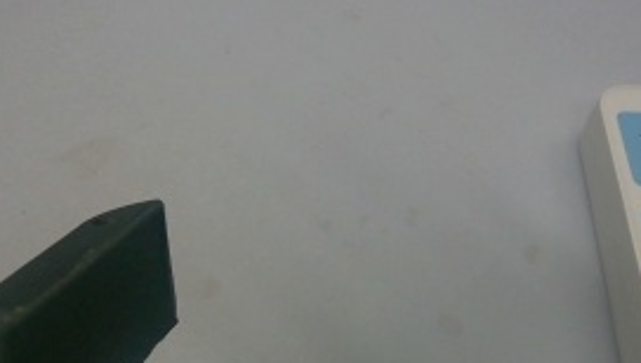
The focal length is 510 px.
The camera sees the surface at (x=144, y=229) at a depth of 85 mm.
The camera sees the surface at (x=583, y=60) at a depth of 238 mm.
The camera sees the surface at (x=602, y=248) at a depth of 179 mm.
The camera sees the surface at (x=135, y=199) at a depth of 221 mm.
The camera sees the surface at (x=81, y=180) at a depth of 230 mm.
